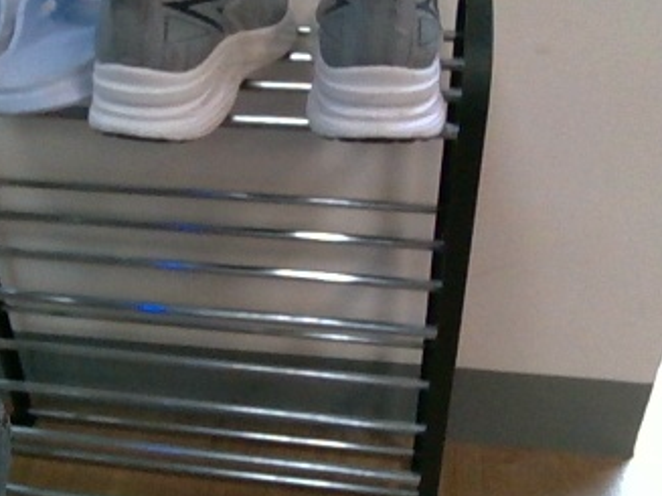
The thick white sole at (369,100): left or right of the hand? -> right
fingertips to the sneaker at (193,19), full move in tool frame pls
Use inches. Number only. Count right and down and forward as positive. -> -2.4, 2.2, 16.3
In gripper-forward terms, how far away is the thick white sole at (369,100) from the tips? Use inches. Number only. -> 15.0
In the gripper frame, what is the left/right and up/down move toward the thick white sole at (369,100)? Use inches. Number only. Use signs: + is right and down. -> 1.8, 3.7
